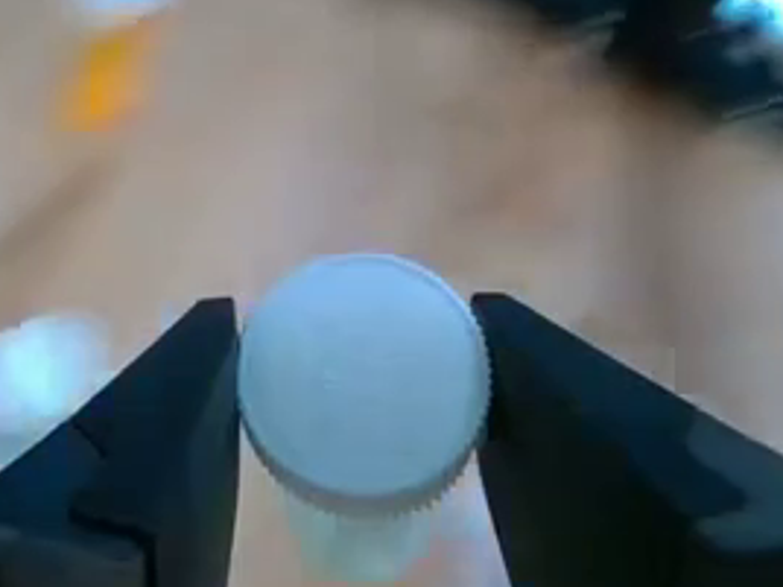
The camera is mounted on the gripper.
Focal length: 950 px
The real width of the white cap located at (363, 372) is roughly 24 mm.
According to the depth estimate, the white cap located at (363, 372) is 91 mm from the camera.
